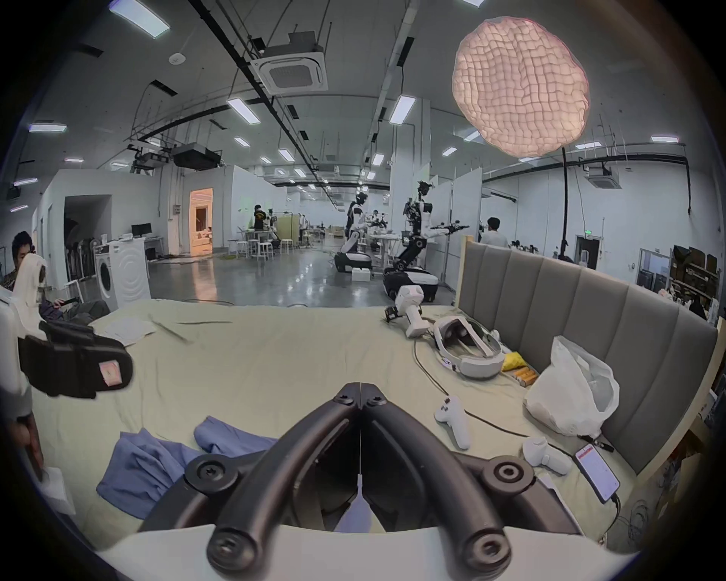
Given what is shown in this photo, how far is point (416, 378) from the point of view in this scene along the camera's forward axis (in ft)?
1.756

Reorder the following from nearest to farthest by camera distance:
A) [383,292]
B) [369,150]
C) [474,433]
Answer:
[474,433], [383,292], [369,150]

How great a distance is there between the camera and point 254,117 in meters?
3.202

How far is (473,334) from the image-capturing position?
59.9 cm

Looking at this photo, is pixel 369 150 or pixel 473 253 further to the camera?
pixel 369 150

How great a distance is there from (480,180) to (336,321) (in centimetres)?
243.3

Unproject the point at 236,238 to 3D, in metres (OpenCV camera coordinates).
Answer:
(-3.931, -1.619, 5.826)

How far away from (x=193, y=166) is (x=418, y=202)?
22.773ft

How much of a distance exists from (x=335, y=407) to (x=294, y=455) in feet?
0.103

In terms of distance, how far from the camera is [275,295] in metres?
2.628

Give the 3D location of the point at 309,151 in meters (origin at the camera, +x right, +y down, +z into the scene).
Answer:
(-1.862, -4.816, 6.299)

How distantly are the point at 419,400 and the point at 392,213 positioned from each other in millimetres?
5621

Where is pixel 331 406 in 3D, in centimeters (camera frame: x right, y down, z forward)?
(-1.3, 4.9, 8.2)

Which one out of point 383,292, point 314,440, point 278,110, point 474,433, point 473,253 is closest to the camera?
point 314,440

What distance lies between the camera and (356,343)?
702 mm

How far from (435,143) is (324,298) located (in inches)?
234.87

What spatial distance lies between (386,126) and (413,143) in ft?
3.285

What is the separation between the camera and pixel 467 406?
0.422 m

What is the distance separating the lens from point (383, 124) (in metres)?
5.072

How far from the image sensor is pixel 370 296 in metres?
2.732

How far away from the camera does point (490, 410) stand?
15.71 inches

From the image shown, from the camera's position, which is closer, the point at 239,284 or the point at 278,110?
the point at 239,284
